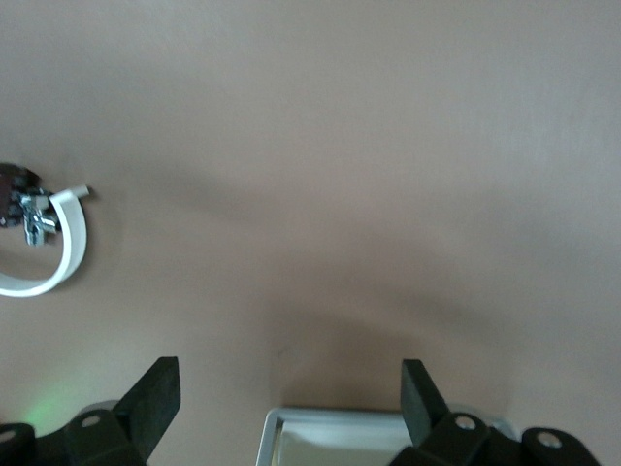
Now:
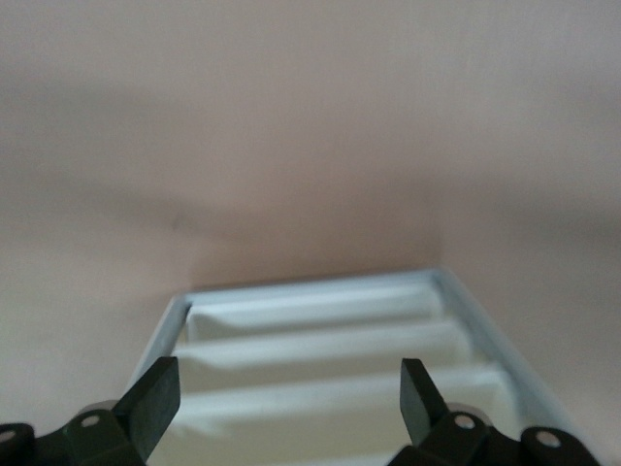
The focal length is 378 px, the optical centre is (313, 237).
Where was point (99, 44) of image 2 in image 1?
[250, 217]
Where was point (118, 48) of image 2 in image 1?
[265, 222]
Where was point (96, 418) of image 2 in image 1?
on the gripper
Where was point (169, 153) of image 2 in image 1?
[287, 300]
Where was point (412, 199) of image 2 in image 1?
[489, 358]
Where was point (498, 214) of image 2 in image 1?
[565, 379]
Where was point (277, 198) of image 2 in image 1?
[371, 344]
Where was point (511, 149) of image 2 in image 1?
[585, 329]
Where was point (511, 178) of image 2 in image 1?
[582, 352]
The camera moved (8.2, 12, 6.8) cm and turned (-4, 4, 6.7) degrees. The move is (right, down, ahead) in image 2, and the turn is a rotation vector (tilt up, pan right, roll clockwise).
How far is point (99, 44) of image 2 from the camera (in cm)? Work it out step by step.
In image 1: (250, 217)
Lens distortion: small
With the camera's turn undone = (250, 217) rotated by (4, -4, -6.7) degrees = (219, 199)
Parallax in y = 199 - 44 = 155 px
Pixels from centre = 199 - 237 = -38 px
Depth = (focal length * move down - pixels from centre * move ahead) / parallax = (378 * 12 - (-38) * 6.8) / 155 = (4536 - (-258.4)) / 155 = 4794.4 / 155 = 30.9 cm
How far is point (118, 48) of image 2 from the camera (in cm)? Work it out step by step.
In image 1: (265, 222)
Lens distortion: small
With the camera's turn undone = (265, 222) rotated by (4, -4, -6.7) degrees = (235, 203)
Parallax in y = 203 - 48 = 155 px
Pixels from centre = 203 - 237 = -34 px
Depth = (focal length * move down - pixels from centre * move ahead) / parallax = (378 * 12 - (-34) * 6.8) / 155 = (4536 - (-231.2)) / 155 = 4767.2 / 155 = 30.8 cm
